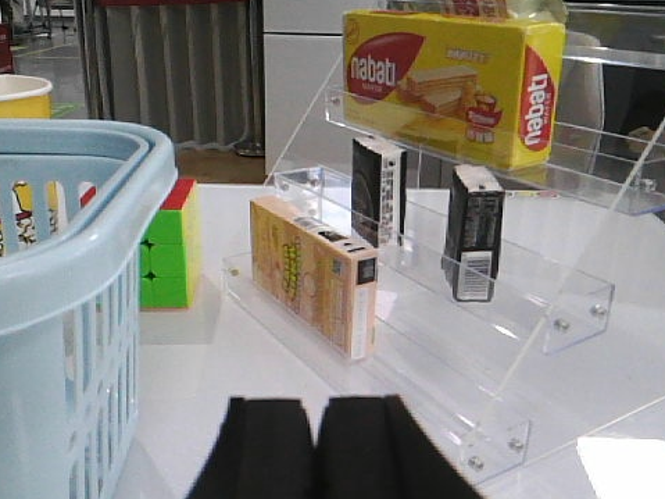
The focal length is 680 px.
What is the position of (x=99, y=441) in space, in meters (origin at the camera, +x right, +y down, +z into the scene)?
(-0.110, 0.091, 0.319)

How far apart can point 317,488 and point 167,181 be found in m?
0.248

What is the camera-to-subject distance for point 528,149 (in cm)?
44.4

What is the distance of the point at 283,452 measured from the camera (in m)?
0.102

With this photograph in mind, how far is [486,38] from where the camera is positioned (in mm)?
429

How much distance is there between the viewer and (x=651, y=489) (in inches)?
16.30

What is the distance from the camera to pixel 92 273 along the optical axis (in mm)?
223

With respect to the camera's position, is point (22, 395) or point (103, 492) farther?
point (103, 492)

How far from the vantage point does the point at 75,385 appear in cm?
26.2

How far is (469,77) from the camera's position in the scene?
1.475ft

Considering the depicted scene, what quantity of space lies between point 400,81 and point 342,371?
22.0 cm

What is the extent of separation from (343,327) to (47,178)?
0.231 metres

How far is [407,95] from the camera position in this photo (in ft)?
1.676

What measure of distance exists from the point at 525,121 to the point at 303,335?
0.241m

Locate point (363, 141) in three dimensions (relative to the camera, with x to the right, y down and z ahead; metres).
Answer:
(0.024, -0.087, 0.555)

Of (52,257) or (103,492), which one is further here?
(103,492)

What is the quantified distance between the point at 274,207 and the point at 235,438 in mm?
466

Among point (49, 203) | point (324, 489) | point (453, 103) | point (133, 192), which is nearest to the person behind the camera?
point (324, 489)

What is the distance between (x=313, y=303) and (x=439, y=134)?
162 mm

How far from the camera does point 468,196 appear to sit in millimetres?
496

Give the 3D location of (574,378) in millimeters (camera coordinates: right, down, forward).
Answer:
(176, 94, 508)

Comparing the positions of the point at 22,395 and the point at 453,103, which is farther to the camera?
the point at 453,103

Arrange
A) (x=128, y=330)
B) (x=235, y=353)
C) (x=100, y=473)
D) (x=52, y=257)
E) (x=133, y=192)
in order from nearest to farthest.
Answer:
(x=52, y=257)
(x=133, y=192)
(x=100, y=473)
(x=128, y=330)
(x=235, y=353)
